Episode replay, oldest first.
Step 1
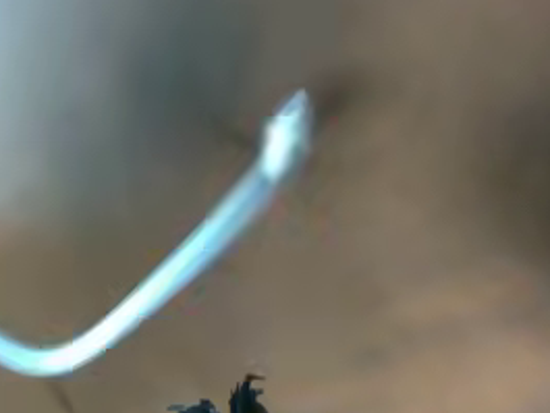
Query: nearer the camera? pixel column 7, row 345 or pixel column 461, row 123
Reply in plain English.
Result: Pixel column 461, row 123 is the nearer one.
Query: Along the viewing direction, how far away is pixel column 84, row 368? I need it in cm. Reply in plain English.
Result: I'd estimate 32.2 cm.
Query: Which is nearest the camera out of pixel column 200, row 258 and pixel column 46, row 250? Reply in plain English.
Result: Pixel column 200, row 258 is in front.
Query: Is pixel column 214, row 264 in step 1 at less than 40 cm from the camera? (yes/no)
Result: Yes.
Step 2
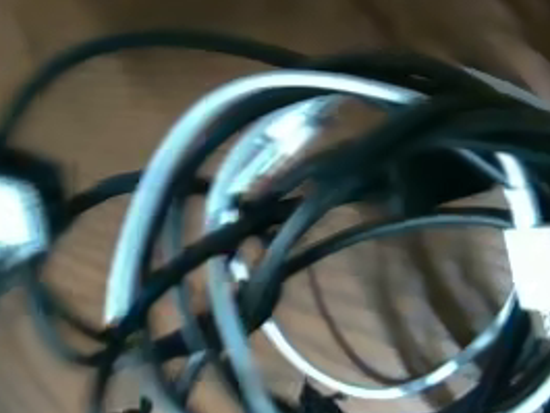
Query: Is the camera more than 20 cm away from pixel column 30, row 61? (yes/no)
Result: Yes.
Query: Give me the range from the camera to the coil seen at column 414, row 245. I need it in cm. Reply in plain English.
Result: The coil seen at column 414, row 245 sits about 19.4 cm away.
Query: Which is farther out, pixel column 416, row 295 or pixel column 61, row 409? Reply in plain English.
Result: I think pixel column 61, row 409.
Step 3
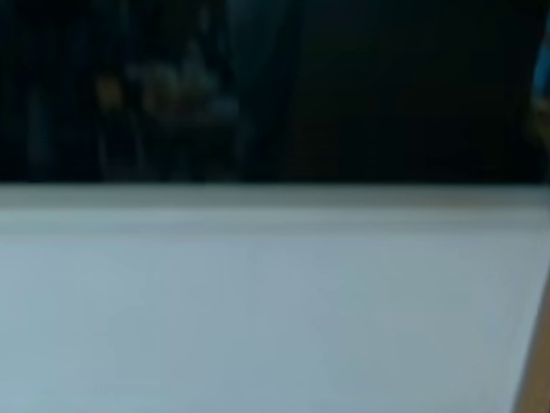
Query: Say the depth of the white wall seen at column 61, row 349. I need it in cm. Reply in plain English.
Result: I'd say 62.5 cm.
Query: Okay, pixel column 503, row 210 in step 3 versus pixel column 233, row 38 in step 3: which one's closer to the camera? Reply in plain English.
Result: pixel column 233, row 38 in step 3
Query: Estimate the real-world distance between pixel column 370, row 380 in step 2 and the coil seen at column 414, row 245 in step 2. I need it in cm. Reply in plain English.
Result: roughly 4.5 cm
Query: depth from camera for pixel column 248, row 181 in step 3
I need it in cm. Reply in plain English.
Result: It's 67.9 cm away.
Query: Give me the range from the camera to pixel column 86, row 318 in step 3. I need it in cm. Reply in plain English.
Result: Estimated at 62.4 cm.
